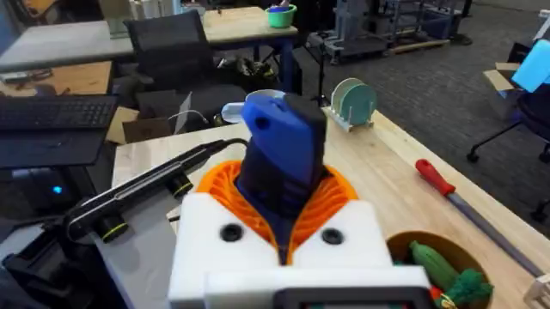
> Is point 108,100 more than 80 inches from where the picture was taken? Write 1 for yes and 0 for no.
0
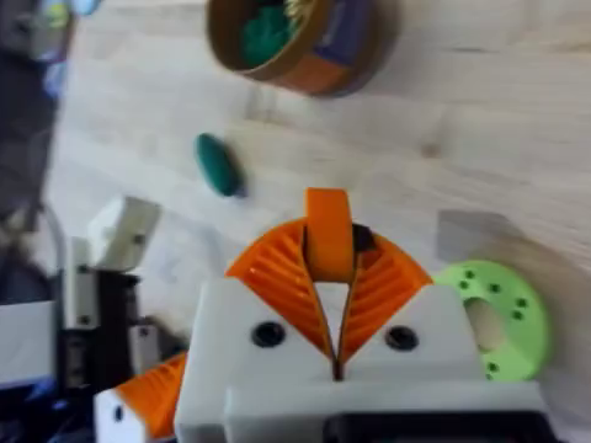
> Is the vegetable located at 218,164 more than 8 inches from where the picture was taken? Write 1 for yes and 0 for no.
1
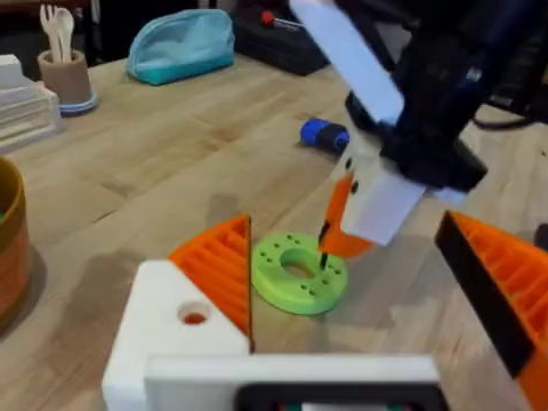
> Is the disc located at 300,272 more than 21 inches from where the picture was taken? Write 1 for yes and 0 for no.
0
